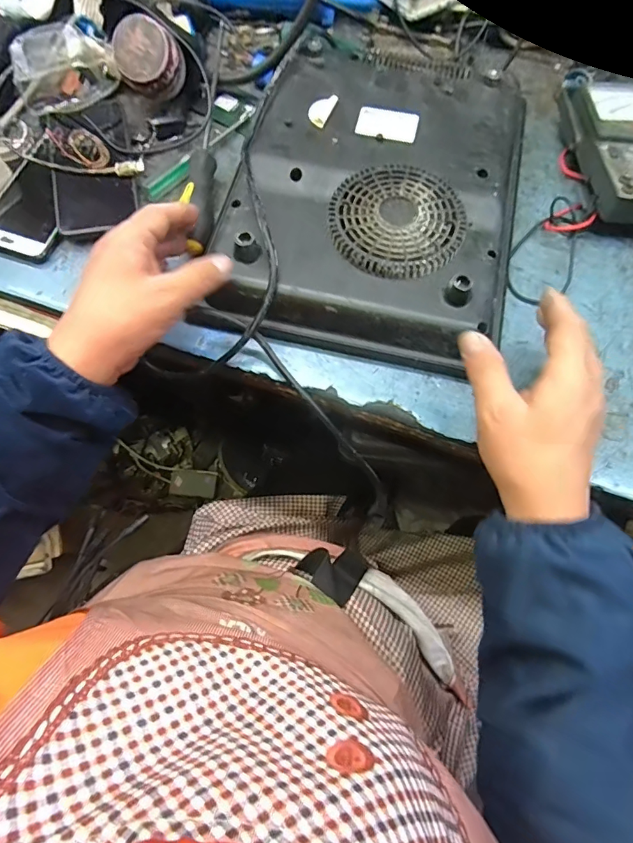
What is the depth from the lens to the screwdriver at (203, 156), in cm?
45.8
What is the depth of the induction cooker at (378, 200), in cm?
43.0
